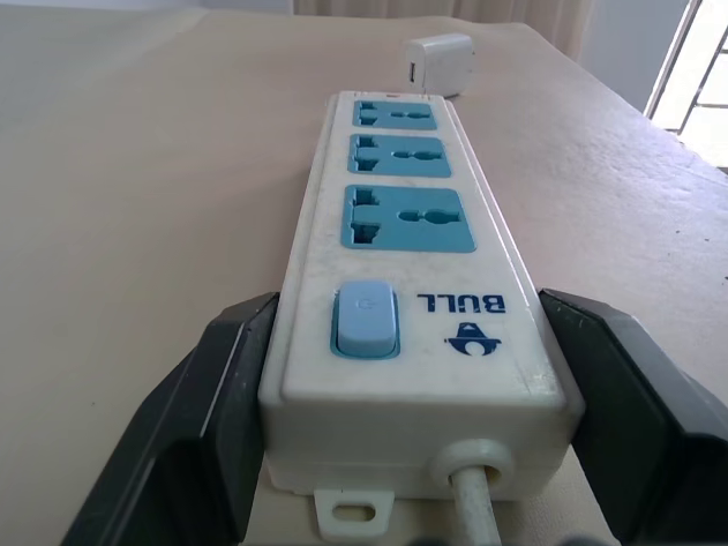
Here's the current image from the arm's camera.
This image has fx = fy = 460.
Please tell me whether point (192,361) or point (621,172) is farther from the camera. point (621,172)
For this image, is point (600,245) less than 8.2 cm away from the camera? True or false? false
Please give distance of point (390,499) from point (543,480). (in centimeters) 2.9 cm
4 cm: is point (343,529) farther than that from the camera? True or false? true
